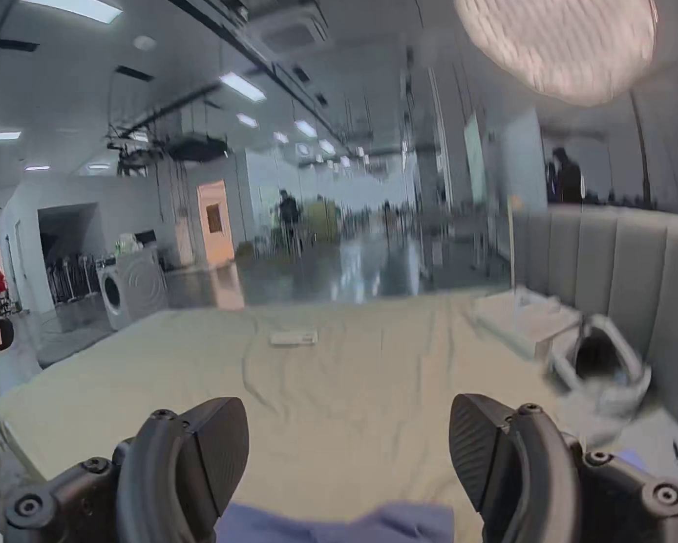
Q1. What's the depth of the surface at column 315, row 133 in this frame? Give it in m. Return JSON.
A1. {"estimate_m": 6.65}

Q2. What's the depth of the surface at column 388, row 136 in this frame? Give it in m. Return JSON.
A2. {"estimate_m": 6.46}

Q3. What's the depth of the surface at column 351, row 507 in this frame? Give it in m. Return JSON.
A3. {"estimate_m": 0.31}

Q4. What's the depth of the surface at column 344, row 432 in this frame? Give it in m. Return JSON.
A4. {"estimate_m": 0.47}

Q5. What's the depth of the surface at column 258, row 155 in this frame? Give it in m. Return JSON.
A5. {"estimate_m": 6.88}

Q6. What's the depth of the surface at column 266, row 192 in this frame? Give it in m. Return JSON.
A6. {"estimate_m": 7.02}

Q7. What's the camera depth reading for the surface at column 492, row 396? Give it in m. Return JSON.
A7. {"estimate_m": 0.49}

